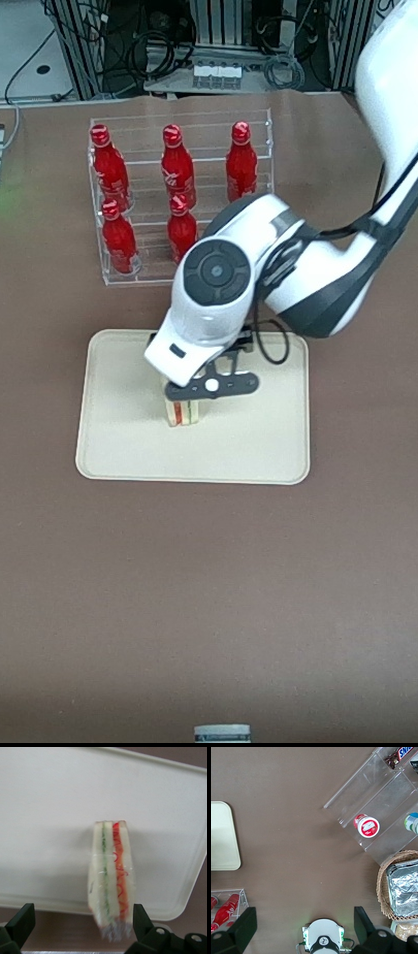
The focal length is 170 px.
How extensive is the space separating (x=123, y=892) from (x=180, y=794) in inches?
7.19

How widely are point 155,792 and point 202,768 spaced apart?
0.244 feet

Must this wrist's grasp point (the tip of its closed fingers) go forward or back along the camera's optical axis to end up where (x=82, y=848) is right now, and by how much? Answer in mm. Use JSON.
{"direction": "forward", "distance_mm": 107}

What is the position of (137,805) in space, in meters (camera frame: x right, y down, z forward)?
(0.052, -0.068, 0.258)

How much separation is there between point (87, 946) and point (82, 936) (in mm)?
27

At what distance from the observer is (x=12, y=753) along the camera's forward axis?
217mm

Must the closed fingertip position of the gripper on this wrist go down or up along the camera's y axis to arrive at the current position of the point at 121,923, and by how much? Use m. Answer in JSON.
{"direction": "down", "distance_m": 0.023}

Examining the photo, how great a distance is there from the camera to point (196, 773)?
253mm

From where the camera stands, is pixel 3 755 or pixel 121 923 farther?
pixel 3 755

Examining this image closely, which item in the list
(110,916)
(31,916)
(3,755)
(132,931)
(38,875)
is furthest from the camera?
(132,931)

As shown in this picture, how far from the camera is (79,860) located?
10.83 inches

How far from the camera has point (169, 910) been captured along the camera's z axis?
0.326m

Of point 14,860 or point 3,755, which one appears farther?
point 14,860

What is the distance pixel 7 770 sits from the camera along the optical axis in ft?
0.729

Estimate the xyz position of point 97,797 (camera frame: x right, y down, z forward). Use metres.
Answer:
(-0.009, -0.079, 0.248)

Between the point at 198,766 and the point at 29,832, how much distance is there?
0.885 ft

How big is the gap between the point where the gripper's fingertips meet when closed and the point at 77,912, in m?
0.157

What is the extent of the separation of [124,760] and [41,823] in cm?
15.0

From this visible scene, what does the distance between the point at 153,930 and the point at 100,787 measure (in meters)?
0.201

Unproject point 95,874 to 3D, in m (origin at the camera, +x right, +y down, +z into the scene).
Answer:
(-0.009, 0.027, 0.185)

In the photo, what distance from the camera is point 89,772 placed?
0.774 ft

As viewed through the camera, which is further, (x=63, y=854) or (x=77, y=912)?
(x=77, y=912)

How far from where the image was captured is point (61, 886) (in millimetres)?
286

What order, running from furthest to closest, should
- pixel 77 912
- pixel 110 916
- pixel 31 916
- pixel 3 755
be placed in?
pixel 77 912 > pixel 3 755 > pixel 110 916 > pixel 31 916

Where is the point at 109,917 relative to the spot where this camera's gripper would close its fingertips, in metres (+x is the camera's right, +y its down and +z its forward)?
(0.024, 0.016, 0.013)

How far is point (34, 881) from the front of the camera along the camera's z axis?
0.277m

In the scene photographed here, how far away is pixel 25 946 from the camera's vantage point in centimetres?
31.9
